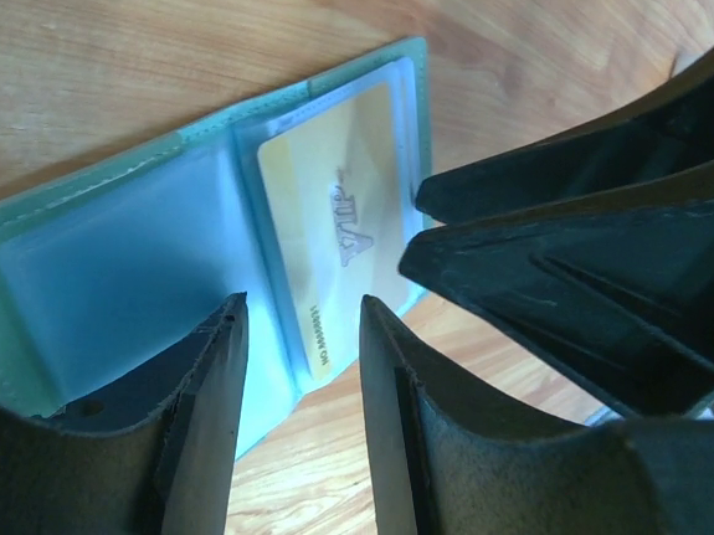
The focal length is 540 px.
Input: How far are you from the golden credit card near 335,237? Measure from the fingertips. [mm] Roughly is fine. Number only.
Output: 27
